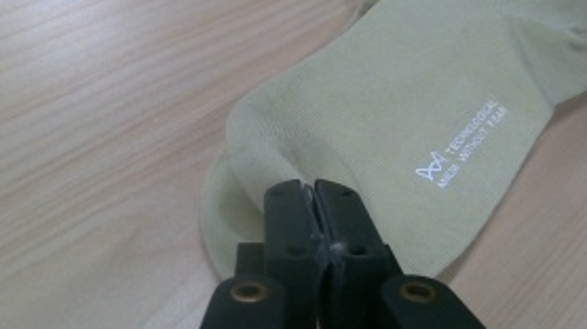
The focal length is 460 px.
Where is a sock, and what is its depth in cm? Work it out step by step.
Position in the image: (408, 114)
Opposite edges: (338, 39), (490, 211)
Apparent span = √((490 − 338)² + (211 − 39)²) = 230 px
True span ≈ 9.0 cm
Depth = focal length × true span ÷ apparent span = 460 × 9.0 ÷ 230 = 18.0 cm
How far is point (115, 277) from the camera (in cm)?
13.9
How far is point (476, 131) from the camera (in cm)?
17.6
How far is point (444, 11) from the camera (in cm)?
20.2
